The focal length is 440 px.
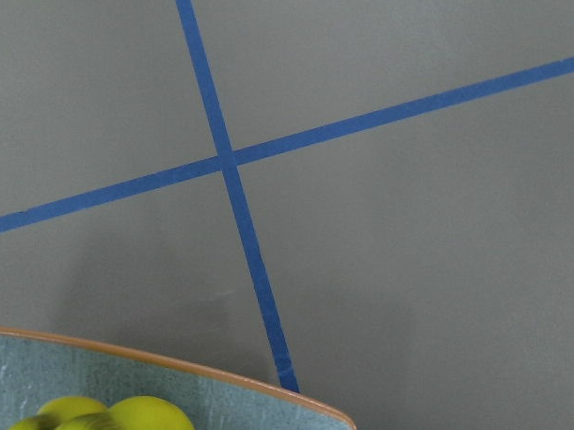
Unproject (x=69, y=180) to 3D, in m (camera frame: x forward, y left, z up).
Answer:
(0.284, 0.142, 0.023)

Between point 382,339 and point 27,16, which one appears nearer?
point 382,339

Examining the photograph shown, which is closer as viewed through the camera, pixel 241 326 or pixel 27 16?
pixel 241 326

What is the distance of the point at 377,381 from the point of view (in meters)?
0.272

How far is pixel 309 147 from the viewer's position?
0.944 ft

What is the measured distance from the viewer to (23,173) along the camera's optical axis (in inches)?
11.18

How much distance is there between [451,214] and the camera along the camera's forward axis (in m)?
0.284

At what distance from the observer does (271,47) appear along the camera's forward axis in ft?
0.967

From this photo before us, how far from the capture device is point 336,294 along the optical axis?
0.277 m

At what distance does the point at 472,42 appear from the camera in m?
0.296

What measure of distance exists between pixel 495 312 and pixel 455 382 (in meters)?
0.050

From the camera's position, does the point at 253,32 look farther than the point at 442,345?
Yes

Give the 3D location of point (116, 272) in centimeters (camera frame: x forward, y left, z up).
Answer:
(27.8, 10.9, -3.7)

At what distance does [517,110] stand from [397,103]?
79mm

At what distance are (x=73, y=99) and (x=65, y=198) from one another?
0.218 ft

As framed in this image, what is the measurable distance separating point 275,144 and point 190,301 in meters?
0.115

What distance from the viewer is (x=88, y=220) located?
0.281 metres

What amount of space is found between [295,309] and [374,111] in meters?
0.139

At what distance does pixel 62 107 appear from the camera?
0.948 ft

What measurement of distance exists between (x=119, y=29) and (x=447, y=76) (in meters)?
0.223

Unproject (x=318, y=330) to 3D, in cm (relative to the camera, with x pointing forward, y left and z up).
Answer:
(27.5, -2.0, -7.3)
